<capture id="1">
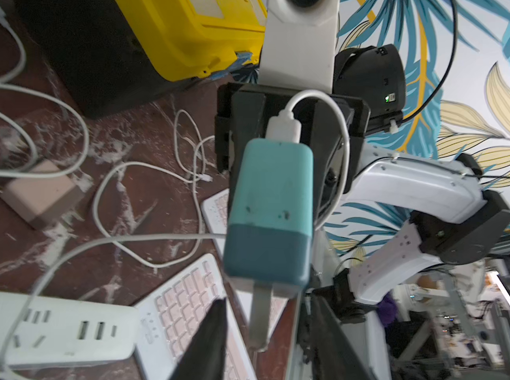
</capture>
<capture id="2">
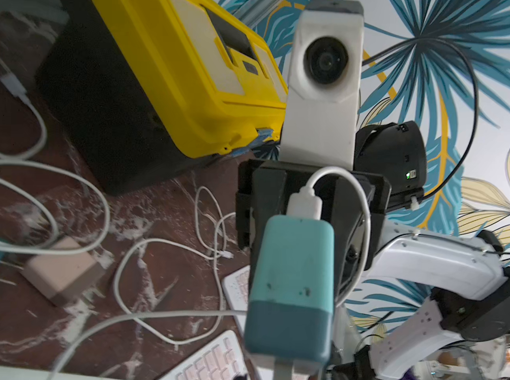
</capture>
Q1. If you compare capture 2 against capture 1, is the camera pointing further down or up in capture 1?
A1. Down

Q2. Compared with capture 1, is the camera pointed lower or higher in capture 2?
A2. Higher

